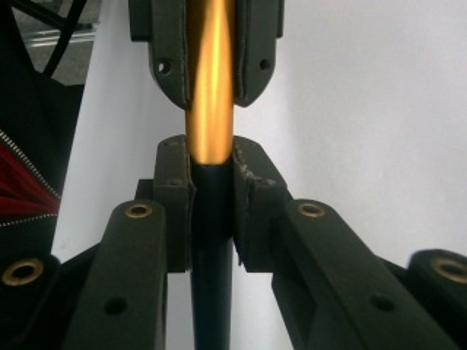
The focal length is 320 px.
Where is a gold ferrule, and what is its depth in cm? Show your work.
Position in the image: (207, 124)
Edges: (191, 82), (232, 82)
Apparent size = 232 - 191 = 41 px
Actual size ≈ 1.1 cm
Distance from the camera = focal length · actual size / apparent size = 320 · 1.1 / 41 = 8.6 cm
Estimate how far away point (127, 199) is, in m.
0.18
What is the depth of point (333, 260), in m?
0.06
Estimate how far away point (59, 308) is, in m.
0.06
